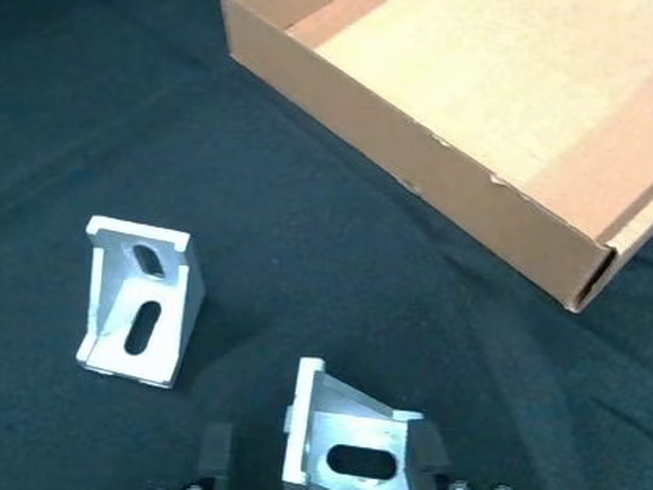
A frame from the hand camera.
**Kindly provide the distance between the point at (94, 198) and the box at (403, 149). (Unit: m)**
About 0.132 meters.

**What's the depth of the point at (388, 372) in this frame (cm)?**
About 22.2 centimeters.

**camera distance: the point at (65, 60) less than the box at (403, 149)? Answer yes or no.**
No.

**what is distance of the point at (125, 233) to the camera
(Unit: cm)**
About 20.3 centimeters.

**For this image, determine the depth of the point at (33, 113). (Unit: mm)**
About 285 millimeters.

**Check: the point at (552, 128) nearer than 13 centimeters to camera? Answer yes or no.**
No.

